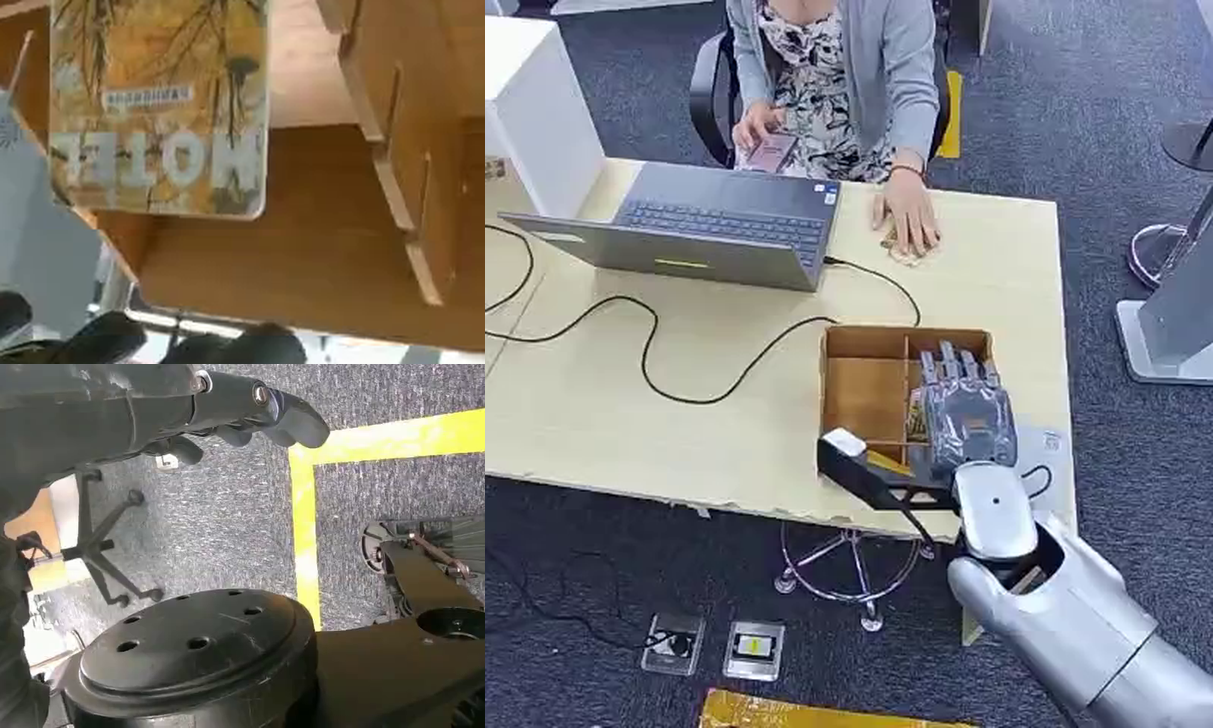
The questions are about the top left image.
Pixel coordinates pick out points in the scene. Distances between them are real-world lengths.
d(point [137, 200], point [442, 163]) - 8.9cm
farther from lens, point [442, 163] or point [263, 246] - point [263, 246]
distance from point [263, 246] to point [327, 274] - 2.3cm
sensor-to-point [327, 274] distance - 21.8cm
